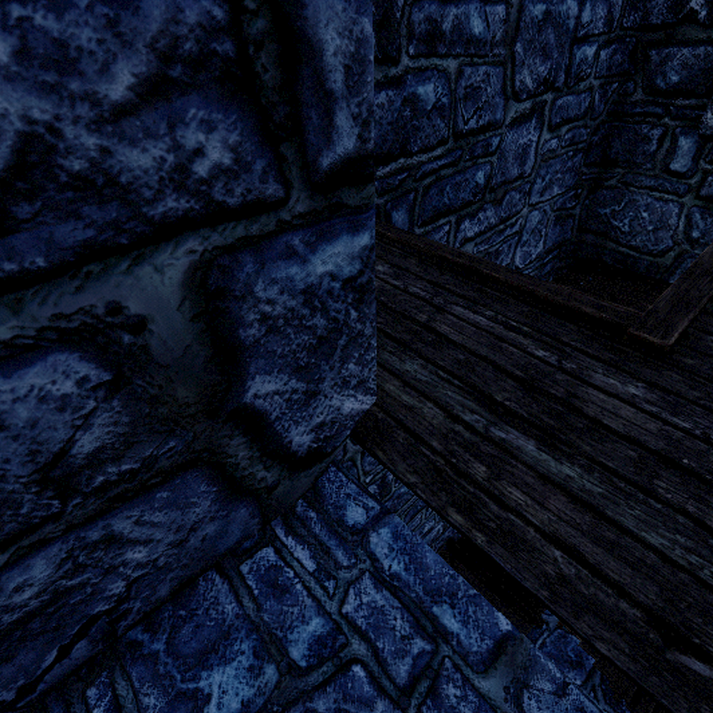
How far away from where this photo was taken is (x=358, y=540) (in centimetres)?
140

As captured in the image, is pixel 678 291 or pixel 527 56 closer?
pixel 678 291

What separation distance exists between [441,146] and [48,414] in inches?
142

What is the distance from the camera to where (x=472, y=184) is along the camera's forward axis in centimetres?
410

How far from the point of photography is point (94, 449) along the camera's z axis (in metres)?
0.87

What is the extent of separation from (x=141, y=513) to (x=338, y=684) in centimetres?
64

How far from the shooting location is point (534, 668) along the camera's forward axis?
1.14 metres

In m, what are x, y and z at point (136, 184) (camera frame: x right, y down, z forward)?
(-0.37, -0.29, 0.68)

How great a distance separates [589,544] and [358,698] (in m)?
0.79

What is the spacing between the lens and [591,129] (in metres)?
5.31

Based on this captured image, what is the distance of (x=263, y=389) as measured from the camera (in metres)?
1.11

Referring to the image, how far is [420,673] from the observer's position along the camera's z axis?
1.14 meters

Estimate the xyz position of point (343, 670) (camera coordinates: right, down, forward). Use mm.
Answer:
(-34, 789, 1143)

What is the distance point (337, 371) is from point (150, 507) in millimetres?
591

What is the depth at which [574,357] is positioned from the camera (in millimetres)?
2014

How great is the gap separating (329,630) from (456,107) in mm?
3710

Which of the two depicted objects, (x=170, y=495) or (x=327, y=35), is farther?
(x=170, y=495)

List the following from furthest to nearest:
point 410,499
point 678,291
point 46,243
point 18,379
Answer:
point 410,499
point 678,291
point 18,379
point 46,243

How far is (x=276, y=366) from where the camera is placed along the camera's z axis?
1109mm

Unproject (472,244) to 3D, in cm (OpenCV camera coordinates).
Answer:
(126, -123, 461)

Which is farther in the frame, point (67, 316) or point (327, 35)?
point (327, 35)

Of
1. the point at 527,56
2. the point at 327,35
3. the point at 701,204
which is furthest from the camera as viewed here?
the point at 701,204

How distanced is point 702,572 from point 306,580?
44.6 inches
